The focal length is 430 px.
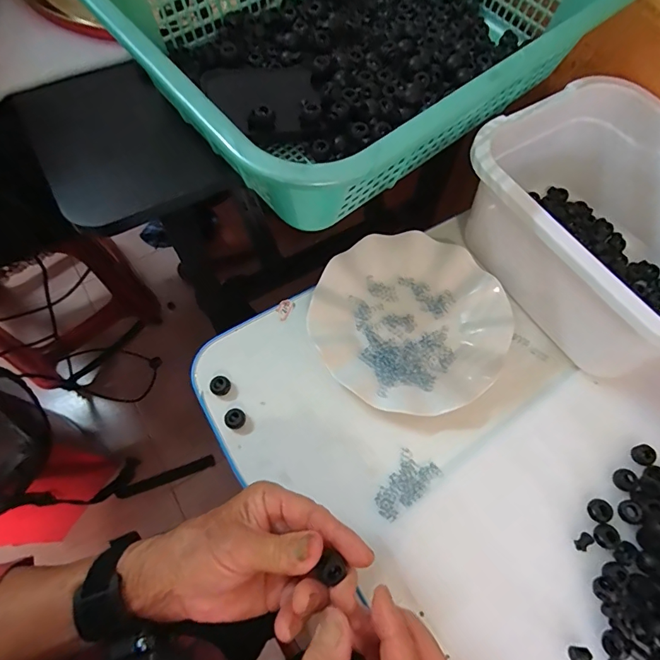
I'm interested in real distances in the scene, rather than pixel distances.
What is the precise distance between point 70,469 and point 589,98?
963 millimetres

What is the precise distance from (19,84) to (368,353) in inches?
16.05

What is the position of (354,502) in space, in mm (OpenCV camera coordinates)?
(21, 145, 362)

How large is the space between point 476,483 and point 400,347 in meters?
0.135

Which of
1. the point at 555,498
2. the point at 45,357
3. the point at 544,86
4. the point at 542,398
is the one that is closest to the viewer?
the point at 555,498

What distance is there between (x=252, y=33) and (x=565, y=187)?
0.370 meters

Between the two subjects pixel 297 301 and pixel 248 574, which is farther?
pixel 297 301

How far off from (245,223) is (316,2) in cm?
24.1

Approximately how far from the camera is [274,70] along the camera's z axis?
39.7cm

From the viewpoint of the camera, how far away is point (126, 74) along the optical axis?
41.0 centimetres

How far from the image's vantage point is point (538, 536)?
0.346 meters

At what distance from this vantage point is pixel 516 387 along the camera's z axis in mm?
405

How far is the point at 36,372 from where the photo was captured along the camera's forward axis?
0.957 meters

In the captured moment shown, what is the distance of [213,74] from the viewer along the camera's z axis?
1.245 feet

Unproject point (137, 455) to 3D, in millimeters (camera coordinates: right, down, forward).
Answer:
(-441, 288, 989)

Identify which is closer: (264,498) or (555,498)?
(264,498)

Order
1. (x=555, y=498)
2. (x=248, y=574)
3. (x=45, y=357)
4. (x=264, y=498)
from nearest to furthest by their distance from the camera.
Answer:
(x=248, y=574) < (x=264, y=498) < (x=555, y=498) < (x=45, y=357)

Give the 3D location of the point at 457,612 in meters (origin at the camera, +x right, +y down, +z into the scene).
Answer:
(0.097, 0.214, 0.327)

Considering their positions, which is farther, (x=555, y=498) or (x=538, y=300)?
(x=538, y=300)

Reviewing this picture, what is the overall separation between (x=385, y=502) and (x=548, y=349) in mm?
217

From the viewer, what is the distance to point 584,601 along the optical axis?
326mm

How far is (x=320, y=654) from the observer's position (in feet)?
0.723

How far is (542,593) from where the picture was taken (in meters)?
0.328
